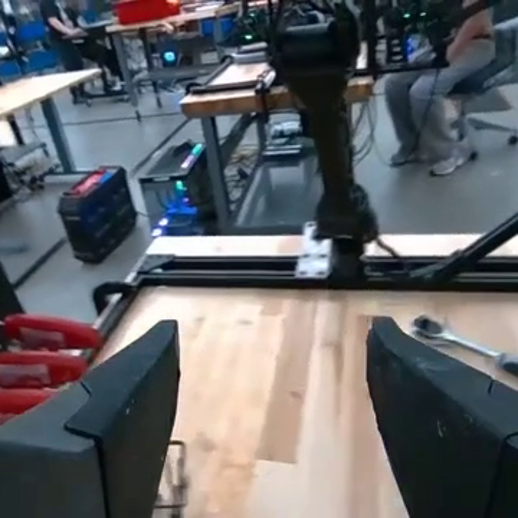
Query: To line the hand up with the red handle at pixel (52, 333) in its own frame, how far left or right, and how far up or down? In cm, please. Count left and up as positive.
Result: [13.9, -10.4]
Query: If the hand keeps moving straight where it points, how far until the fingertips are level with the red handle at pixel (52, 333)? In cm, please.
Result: 19.7
